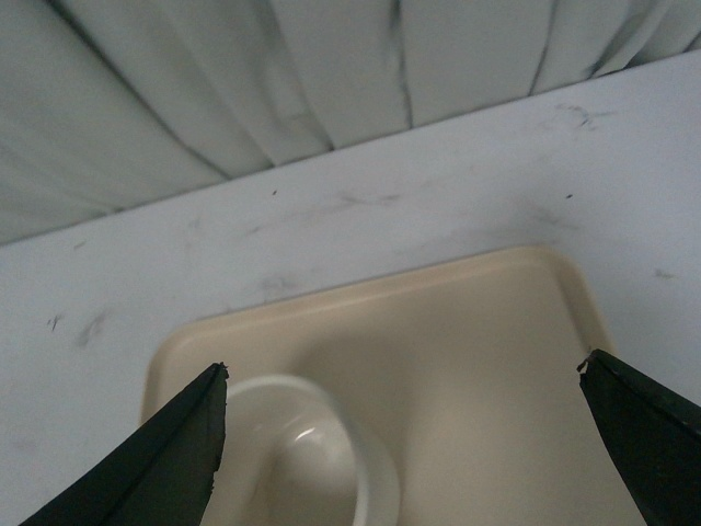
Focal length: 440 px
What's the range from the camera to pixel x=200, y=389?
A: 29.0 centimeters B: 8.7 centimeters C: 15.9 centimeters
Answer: B
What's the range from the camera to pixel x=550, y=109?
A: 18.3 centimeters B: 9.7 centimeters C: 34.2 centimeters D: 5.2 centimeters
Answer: C
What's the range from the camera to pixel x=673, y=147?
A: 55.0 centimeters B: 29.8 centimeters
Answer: B
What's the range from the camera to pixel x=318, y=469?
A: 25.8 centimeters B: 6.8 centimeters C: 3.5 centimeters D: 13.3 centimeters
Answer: A
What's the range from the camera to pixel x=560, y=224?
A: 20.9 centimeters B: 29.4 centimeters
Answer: B
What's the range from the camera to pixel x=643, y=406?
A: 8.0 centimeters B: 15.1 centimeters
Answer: A
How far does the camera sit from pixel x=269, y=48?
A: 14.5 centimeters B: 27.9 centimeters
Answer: B
